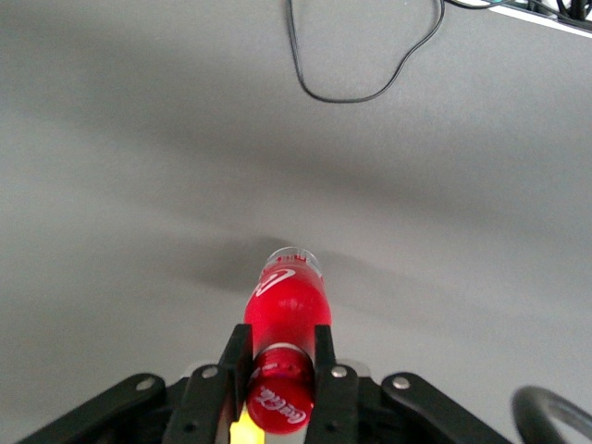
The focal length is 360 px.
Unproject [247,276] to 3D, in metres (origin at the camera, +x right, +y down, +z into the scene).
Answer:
(-0.054, 0.055, 0.368)

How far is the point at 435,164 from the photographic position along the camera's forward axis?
348 millimetres

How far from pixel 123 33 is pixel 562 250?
481mm

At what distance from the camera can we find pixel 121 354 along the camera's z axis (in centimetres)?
38.4

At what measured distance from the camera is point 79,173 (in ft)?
1.145

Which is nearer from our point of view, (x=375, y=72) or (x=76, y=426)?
(x=76, y=426)

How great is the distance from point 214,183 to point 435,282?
0.811 ft

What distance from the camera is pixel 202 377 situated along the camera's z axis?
0.106 metres

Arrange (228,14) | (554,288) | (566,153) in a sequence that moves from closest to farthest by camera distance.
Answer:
(228,14) → (566,153) → (554,288)

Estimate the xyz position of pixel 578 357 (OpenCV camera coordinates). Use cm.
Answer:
(30.4, 14.7, 38.5)

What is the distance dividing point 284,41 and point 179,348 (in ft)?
1.079

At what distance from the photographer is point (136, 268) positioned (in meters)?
0.366

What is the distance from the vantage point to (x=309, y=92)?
1.101ft

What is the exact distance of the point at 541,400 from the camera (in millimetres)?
387

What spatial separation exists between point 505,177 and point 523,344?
0.604ft

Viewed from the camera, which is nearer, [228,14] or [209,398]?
[209,398]

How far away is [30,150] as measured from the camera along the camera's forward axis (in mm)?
345

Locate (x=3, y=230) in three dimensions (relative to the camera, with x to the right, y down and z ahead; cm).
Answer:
(-30.2, 0.8, 35.9)

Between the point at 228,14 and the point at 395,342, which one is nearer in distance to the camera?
the point at 228,14

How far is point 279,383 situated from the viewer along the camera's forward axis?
0.129 m

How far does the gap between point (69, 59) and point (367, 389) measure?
0.384 metres

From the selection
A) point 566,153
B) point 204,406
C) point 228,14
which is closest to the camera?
point 204,406

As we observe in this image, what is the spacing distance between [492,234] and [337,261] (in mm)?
160
